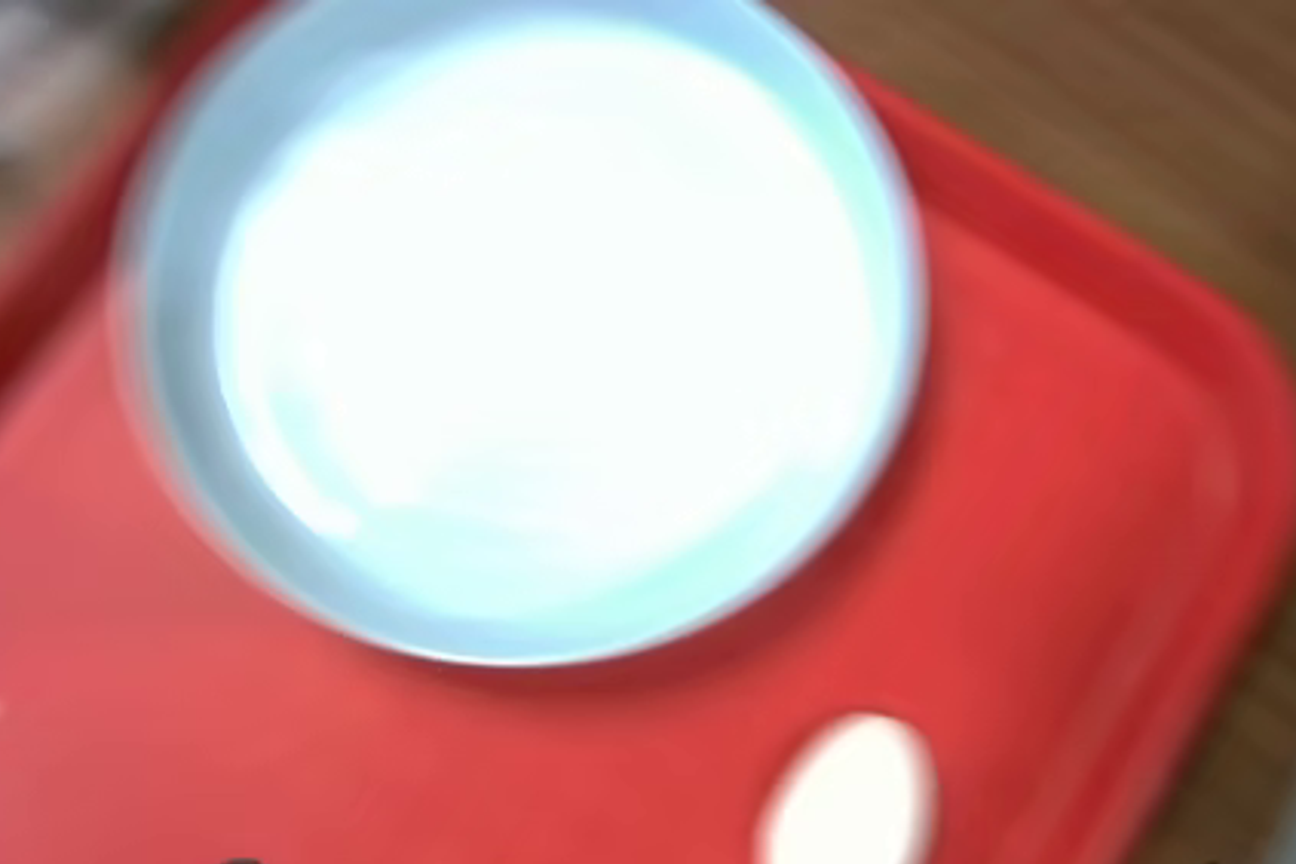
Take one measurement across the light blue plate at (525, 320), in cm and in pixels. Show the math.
Physical size: about 18.3 cm
Edges: (139, 333), (920, 333)
Apparent size = 920 - 139 = 781 px
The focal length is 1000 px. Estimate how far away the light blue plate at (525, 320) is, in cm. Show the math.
Depth = focal length * physical size / apparent size = 1000 * 18.3 / 781 = 23.4 cm
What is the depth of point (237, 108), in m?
0.240
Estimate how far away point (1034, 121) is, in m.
0.275
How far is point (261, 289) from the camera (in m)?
0.246
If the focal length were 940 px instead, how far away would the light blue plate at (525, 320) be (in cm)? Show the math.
Depth = focal length * physical size / apparent size = 940 * 18.3 / 781 = 22.0 cm
